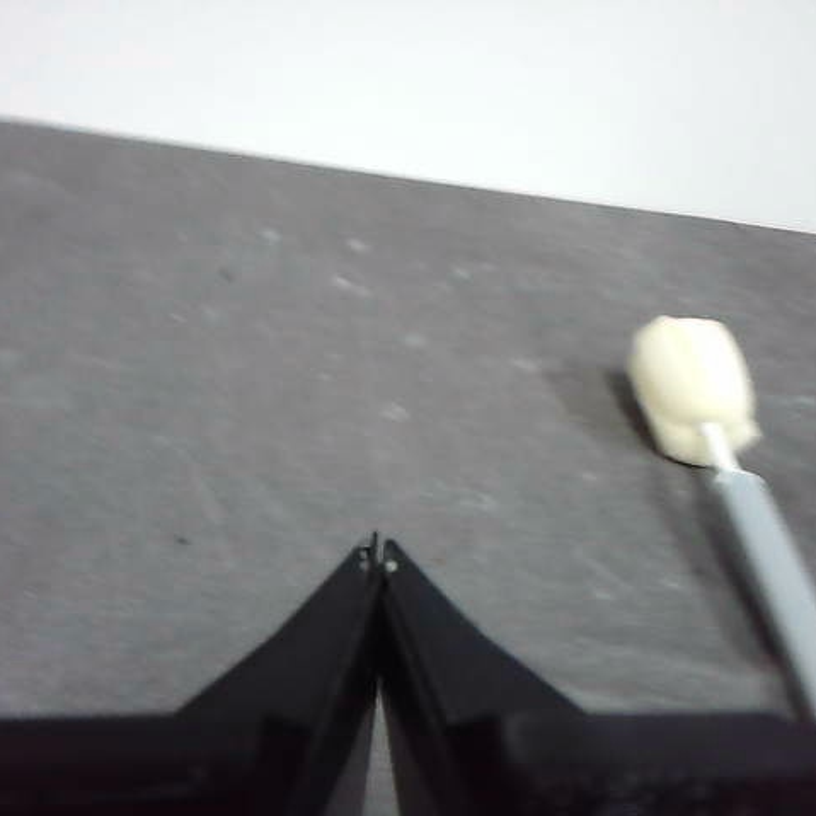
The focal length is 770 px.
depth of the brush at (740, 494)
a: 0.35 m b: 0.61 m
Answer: a
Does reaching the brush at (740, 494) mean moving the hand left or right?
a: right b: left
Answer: a
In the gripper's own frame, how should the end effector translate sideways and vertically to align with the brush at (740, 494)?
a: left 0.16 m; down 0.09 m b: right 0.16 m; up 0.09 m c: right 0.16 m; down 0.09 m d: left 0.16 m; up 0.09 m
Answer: c
